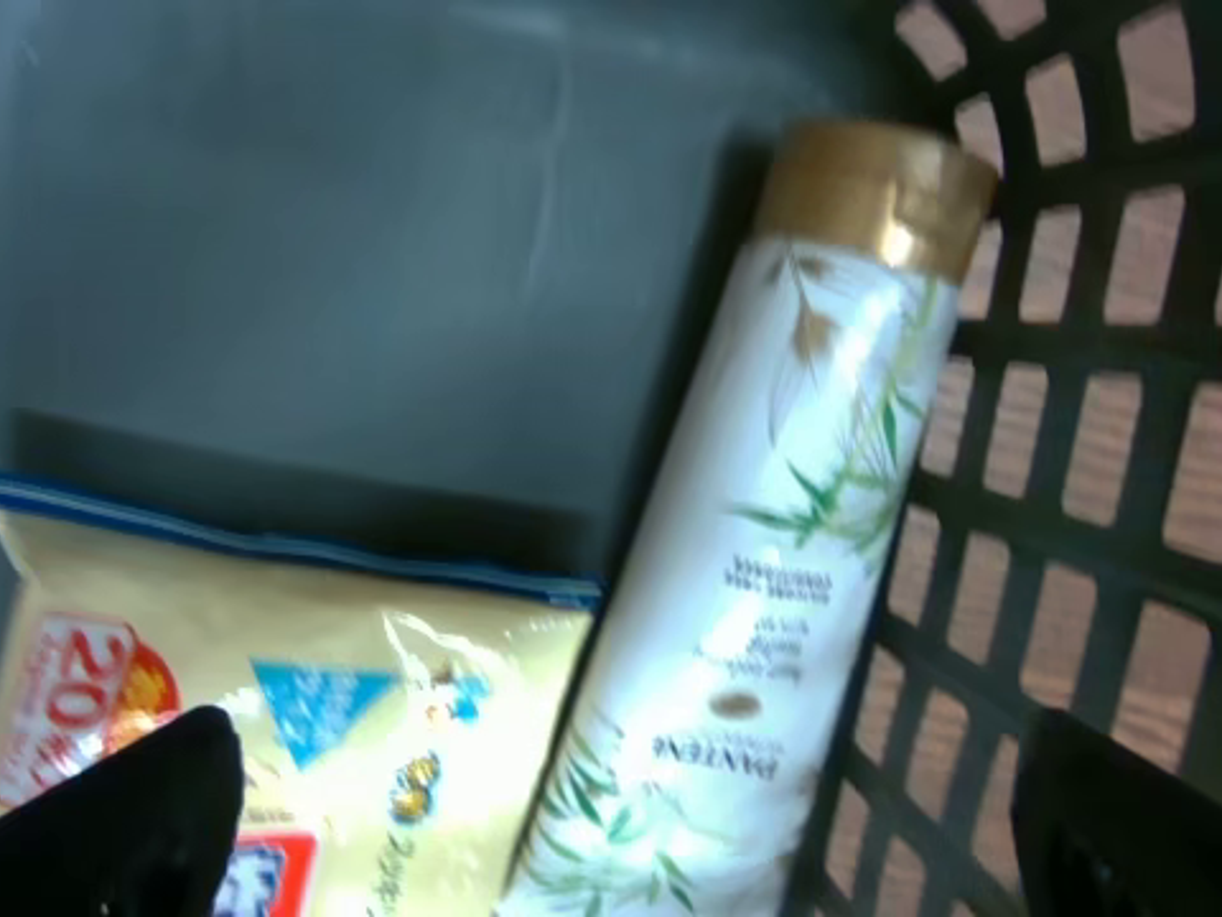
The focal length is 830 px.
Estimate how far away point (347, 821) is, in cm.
19.9
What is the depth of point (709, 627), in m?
0.19
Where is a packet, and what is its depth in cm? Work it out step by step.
Position in the image: (383, 663)
Opposite edges: (1, 674), (539, 774)
Size in pixels = sqrt((539 - 1)^2 + (774 - 674)^2) = 547 px
True size: about 12.4 cm
Distance = focal length * true size / size in pixels = 830 * 12.4 / 547 = 18.8 cm
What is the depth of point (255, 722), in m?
0.19
